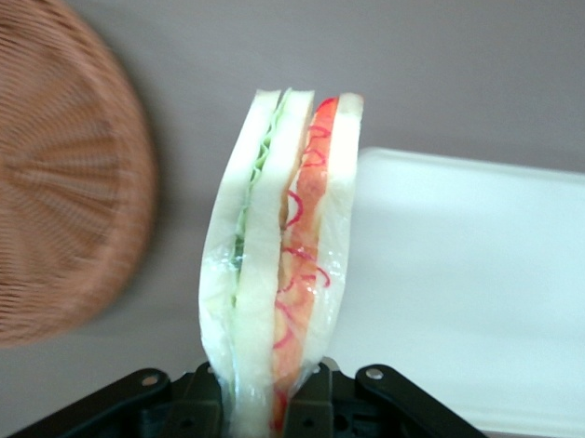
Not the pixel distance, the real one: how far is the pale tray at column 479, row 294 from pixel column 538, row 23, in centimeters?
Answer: 23.5 cm
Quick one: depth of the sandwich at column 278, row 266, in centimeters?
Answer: 11.8 cm
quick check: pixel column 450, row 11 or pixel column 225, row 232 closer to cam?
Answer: Pixel column 225, row 232
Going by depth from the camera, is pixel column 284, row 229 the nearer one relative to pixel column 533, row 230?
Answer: Yes
